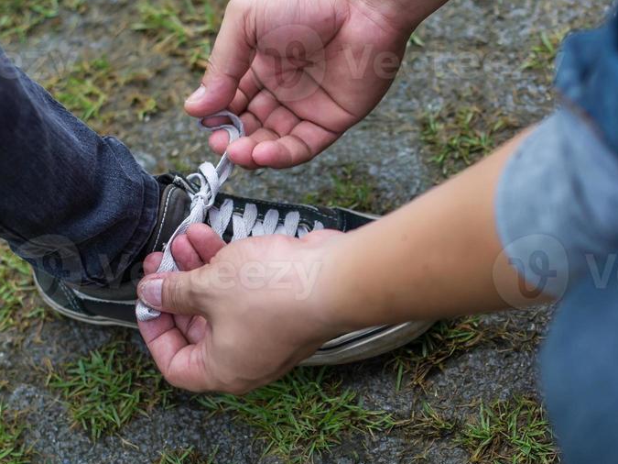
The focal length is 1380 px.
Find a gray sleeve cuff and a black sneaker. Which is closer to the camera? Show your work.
Gray sleeve cuff: pixel (570, 203), depth: about 65.6 cm
Black sneaker: pixel (230, 228), depth: about 94.5 cm
Comparison: 65.6 < 94.5
Closer to the camera: gray sleeve cuff
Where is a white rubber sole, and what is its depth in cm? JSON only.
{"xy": [319, 358], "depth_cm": 93.1}
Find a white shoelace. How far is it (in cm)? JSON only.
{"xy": [224, 208], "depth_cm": 94.7}
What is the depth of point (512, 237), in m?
0.680
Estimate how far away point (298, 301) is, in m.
0.785
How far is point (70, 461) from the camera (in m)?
0.948
